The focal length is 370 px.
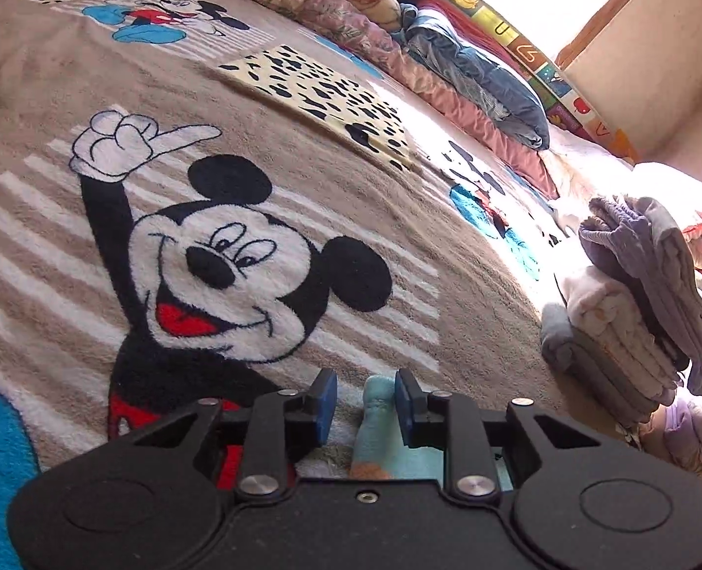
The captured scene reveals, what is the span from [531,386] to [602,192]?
1046 mm

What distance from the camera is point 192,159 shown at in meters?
0.230

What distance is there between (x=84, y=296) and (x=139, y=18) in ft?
1.558

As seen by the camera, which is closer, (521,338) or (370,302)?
(370,302)

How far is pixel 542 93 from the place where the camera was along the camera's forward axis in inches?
48.68

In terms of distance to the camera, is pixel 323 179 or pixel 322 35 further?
pixel 322 35

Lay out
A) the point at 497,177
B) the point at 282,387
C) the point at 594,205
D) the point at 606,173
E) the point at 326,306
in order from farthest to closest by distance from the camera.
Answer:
the point at 606,173 → the point at 497,177 → the point at 594,205 → the point at 326,306 → the point at 282,387

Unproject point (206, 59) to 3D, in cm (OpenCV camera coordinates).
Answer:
(-17.5, -27.0, 35.4)

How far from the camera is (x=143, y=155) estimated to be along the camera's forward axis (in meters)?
0.205

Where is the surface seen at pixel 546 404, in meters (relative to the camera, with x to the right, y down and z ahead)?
(0.173, 0.106, 0.281)

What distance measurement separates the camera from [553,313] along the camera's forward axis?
1.160 feet

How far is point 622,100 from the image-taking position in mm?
1193

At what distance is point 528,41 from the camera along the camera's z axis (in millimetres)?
1099

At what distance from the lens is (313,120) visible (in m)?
0.366

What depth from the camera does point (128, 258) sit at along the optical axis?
0.512 feet

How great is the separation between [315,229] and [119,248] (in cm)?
13.3

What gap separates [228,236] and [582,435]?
7.66 inches

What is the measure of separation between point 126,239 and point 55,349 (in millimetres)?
71

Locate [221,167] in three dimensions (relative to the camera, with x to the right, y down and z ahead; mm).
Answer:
(-93, -84, 242)

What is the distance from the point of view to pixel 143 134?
0.713ft

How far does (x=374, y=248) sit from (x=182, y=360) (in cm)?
17.2

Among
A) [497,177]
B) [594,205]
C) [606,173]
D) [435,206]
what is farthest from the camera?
[606,173]

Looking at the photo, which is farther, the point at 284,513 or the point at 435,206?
the point at 435,206
